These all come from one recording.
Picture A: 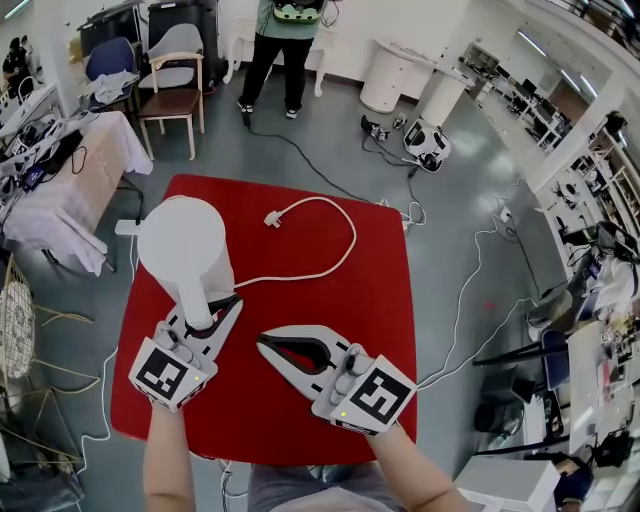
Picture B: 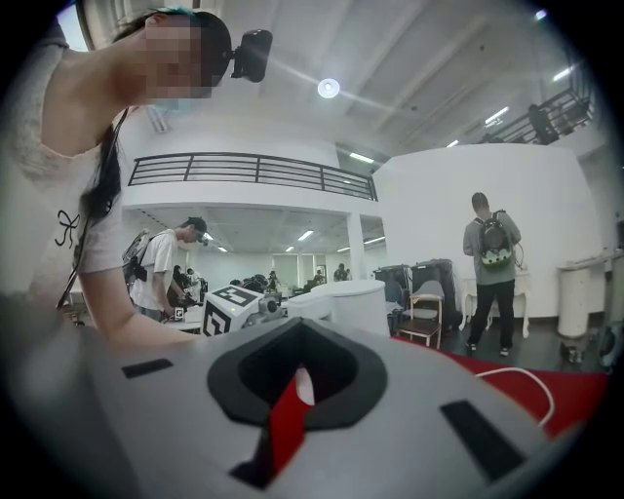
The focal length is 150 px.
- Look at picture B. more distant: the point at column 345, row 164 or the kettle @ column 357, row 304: point at column 345, row 164
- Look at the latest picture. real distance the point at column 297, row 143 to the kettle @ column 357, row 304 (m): 4.0
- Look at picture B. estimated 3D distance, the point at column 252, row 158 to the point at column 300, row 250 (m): 3.4
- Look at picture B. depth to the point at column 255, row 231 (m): 4.1
